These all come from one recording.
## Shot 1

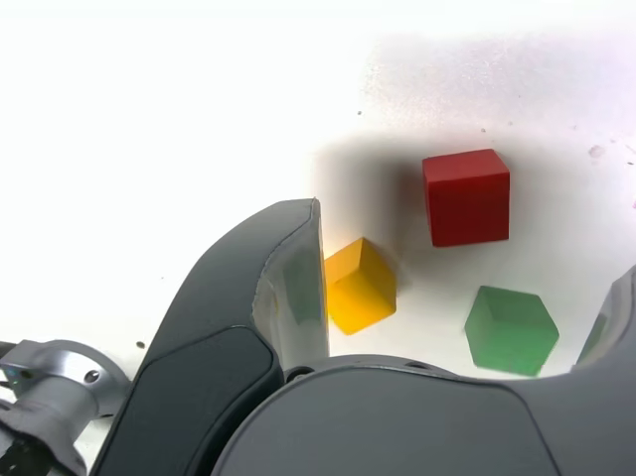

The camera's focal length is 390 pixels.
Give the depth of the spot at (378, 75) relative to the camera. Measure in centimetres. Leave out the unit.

21.3

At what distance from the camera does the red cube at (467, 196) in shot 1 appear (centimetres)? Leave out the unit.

19.9

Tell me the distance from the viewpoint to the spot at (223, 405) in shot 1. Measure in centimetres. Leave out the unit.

6.2

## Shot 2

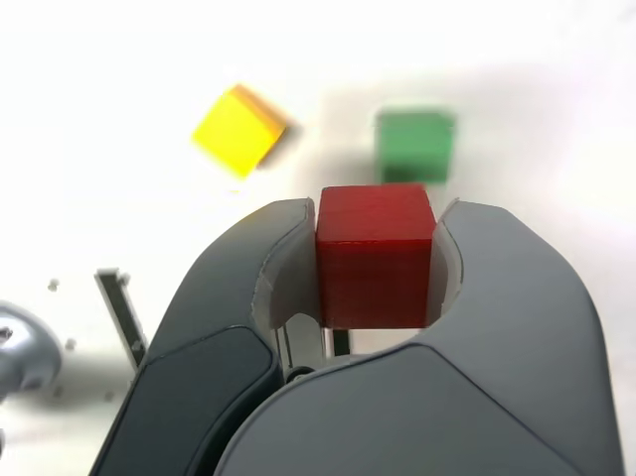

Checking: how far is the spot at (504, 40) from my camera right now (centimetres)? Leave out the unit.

23.3

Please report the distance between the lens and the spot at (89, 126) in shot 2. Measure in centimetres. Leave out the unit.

26.5

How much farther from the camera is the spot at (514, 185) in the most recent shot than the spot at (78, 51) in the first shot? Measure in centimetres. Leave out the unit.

4.2

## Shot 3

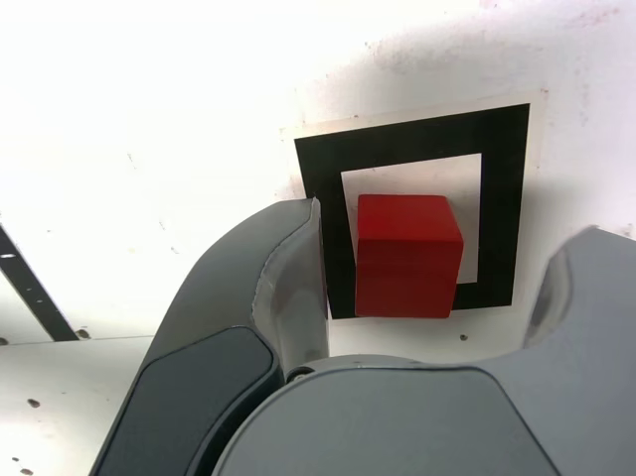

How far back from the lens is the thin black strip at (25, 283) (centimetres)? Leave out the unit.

23.2

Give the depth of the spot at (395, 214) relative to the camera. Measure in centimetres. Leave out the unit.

16.1

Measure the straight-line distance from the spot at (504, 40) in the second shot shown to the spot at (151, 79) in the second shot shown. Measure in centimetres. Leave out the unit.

22.2

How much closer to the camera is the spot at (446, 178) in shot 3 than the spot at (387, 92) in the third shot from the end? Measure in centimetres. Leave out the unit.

4.4

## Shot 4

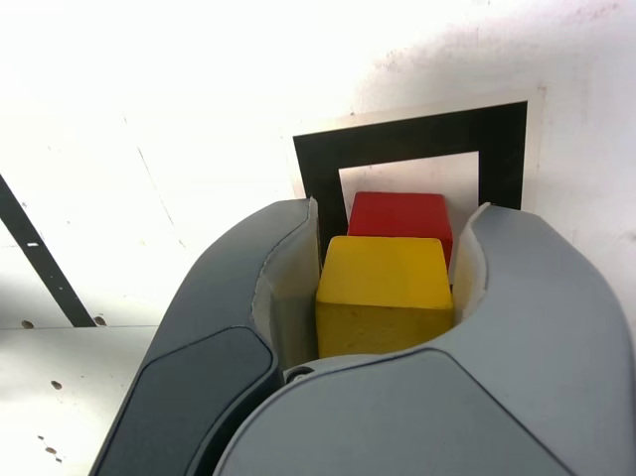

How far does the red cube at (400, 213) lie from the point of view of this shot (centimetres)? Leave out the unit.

16.2

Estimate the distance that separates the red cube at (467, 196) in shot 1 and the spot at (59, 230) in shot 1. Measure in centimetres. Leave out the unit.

30.3

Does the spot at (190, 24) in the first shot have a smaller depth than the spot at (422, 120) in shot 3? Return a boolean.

false

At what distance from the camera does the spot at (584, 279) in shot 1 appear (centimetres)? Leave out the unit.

25.5

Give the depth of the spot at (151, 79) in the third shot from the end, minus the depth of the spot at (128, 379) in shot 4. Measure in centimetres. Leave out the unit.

-4.5

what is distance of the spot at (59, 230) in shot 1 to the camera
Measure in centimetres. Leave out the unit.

30.7

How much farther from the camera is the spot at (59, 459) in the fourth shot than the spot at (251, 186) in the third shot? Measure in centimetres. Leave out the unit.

20.4

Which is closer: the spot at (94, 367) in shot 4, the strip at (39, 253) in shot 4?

strip at (39, 253) in shot 4

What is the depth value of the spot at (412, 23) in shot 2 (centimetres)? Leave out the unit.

23.1

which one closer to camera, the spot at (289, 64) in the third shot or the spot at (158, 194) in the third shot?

spot at (289, 64) in the third shot

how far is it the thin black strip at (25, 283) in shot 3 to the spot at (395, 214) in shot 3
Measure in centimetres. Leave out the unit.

22.3

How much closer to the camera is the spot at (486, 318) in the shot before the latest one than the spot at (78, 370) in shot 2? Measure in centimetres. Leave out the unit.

16.0

